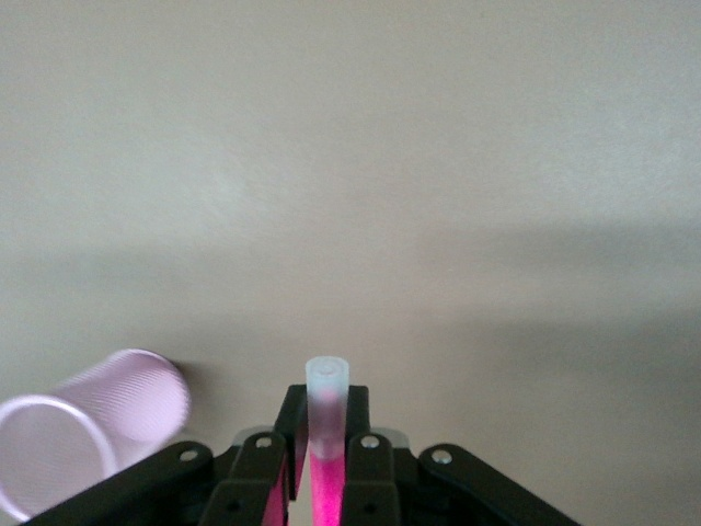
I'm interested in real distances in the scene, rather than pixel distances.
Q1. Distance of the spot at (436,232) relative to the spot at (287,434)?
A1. Somewhere around 8.4 in.

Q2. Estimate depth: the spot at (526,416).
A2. Approximately 12.7 in.

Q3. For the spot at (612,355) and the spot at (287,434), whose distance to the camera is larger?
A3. The spot at (612,355), by depth.

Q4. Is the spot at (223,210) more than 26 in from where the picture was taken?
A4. No

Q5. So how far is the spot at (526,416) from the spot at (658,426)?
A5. It's about 3.8 in.

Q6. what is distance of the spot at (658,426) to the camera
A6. The depth is 12.3 in.

